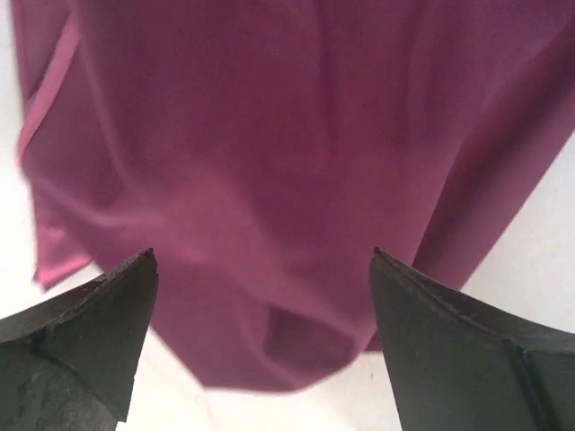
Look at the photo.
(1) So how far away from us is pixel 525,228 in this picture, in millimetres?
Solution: 193
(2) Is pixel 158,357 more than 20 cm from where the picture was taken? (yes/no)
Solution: Yes.
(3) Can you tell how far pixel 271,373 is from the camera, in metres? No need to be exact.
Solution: 0.23
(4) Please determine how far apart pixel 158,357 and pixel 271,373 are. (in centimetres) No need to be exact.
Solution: 11
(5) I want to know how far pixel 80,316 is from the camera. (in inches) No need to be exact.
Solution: 3
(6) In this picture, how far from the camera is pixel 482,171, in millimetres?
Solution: 184
